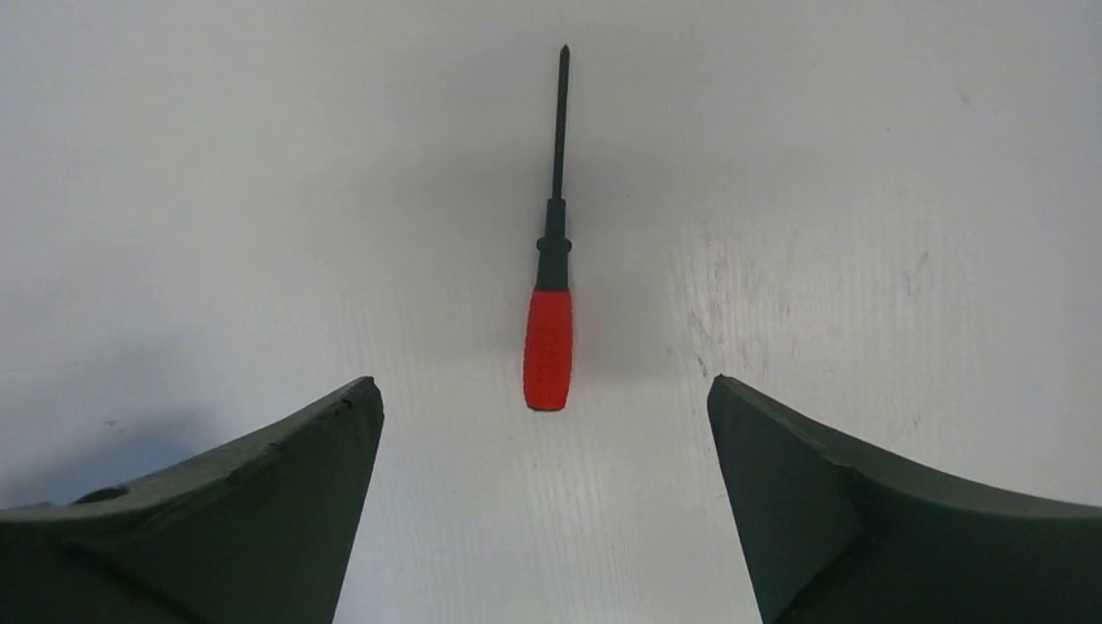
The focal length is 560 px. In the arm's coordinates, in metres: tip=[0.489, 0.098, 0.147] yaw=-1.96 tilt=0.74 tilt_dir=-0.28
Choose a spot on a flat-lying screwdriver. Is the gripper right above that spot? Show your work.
Flat-lying screwdriver: at (549, 349)
Where the gripper would land: (573, 319)
Error right in the image ≈ -0.011 m
Error up in the image ≈ -0.012 m
Image right, in the arm's axes = (cos(yaw), sin(yaw)) = (cos(-1.96), sin(-1.96)) = (-0.379, -0.925)
Image up, in the arm's axes = (-sin(yaw), cos(yaw)) = (0.925, -0.379)
Move = error right · image right + error up · image up = -0.011 · (-0.379, -0.925) + (-0.012) · (0.925, -0.379) = (-0.007, 0.015) m
New position = tip + move = (0.489, 0.098) + (-0.007, 0.015) = (0.482, 0.113) m
Distance to move = √((-0.007)² + 0.015²) = 0.017 m
Lined up (within 0.02 m)? 0.017 < 0.02, so yes
